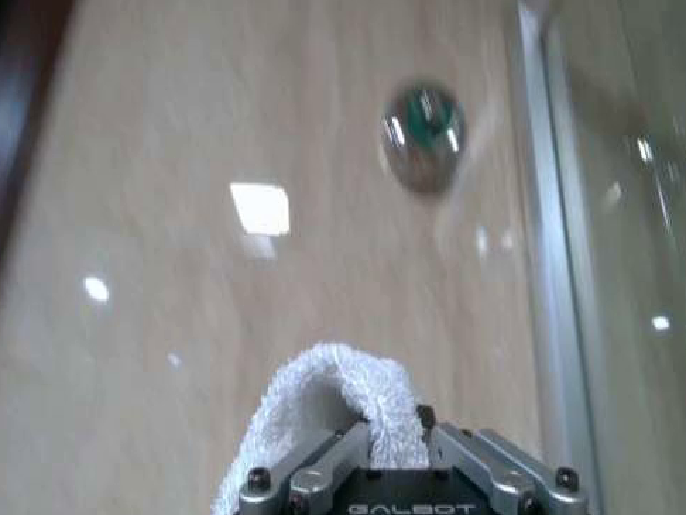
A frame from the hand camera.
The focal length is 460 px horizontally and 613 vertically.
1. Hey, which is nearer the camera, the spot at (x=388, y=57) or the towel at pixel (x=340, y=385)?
The towel at pixel (x=340, y=385) is nearer.
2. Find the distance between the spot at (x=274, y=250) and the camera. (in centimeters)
It's about 42.0 centimeters away.
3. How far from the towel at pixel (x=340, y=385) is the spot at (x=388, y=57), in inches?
Around 14.2 inches, point to point.
